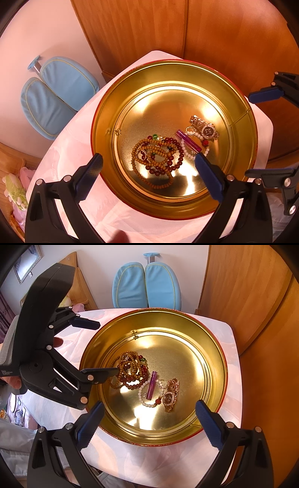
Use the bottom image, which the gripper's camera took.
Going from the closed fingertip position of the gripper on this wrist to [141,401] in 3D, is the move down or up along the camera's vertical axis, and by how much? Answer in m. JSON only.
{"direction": "down", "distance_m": 0.029}

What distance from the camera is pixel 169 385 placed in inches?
9.12

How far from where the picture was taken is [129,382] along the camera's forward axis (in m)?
0.24

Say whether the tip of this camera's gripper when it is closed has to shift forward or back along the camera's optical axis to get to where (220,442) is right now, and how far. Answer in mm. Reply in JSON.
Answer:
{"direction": "back", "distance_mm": 70}

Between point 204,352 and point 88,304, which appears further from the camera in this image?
point 88,304

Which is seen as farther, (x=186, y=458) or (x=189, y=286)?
(x=189, y=286)

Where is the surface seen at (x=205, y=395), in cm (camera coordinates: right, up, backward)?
(11.4, -5.5, -21.7)

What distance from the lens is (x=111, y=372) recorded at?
142 mm

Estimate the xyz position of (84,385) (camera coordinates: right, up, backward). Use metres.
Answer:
(-0.069, -0.016, -0.104)

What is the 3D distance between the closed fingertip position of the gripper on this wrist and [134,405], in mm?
109

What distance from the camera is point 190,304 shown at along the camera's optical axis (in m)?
0.90

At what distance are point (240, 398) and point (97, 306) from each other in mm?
1412

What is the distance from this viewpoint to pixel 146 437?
0.20 meters

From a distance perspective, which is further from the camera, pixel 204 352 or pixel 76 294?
pixel 76 294

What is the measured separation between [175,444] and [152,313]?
0.949 feet

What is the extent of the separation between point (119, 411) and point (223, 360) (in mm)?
225

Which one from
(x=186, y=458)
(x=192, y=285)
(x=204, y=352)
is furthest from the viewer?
(x=192, y=285)

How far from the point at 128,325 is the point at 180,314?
0.12 metres

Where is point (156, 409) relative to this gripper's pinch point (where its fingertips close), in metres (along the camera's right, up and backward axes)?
(0.011, -0.043, -0.090)

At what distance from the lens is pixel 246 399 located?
0.25 m

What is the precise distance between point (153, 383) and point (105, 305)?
1.20 m

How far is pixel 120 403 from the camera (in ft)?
0.75

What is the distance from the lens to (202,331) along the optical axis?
21.5 cm

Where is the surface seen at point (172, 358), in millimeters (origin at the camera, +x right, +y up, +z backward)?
(51, 24, -263)

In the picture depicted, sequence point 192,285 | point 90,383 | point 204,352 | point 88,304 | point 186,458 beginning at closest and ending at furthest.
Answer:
point 90,383 → point 186,458 → point 204,352 → point 192,285 → point 88,304

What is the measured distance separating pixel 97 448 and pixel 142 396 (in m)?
0.16

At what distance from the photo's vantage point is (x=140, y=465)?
0.560 feet
